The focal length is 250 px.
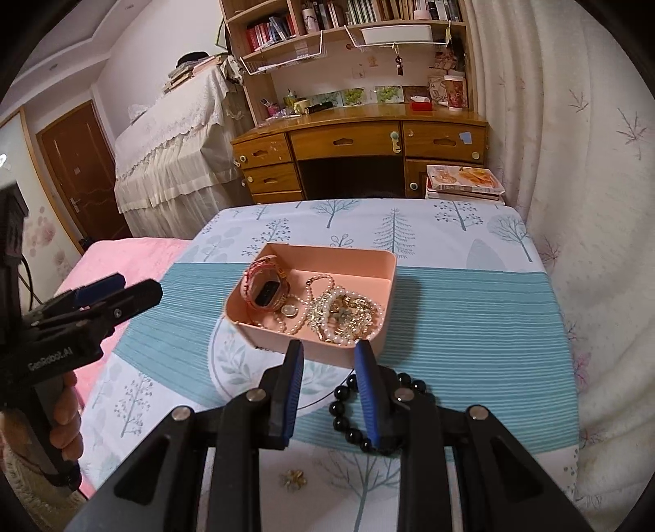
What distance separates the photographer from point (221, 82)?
0.951 meters

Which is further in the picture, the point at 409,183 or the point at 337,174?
the point at 337,174

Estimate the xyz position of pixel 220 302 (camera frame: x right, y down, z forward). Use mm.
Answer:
(-159, 31, 345)

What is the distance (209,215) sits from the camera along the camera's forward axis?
1.378 meters

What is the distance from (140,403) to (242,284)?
0.231 metres

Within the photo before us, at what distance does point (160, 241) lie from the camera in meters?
0.852

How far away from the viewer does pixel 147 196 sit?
1420 mm

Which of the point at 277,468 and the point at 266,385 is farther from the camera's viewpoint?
the point at 277,468

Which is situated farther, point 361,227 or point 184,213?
point 184,213

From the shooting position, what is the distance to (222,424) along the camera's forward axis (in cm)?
6.2

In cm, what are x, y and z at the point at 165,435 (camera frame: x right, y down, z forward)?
(-4.9, 4.6, 5.3)

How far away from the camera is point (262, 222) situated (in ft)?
1.590

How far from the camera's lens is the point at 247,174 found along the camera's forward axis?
120.6 centimetres

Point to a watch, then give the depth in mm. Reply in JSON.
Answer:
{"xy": [268, 293], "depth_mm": 310}

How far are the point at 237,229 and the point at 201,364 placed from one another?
30.5cm

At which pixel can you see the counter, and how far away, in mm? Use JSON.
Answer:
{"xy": [471, 319], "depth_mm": 243}

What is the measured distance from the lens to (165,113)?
3.641 feet

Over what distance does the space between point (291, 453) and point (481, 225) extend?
408mm

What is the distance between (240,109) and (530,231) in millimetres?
1495
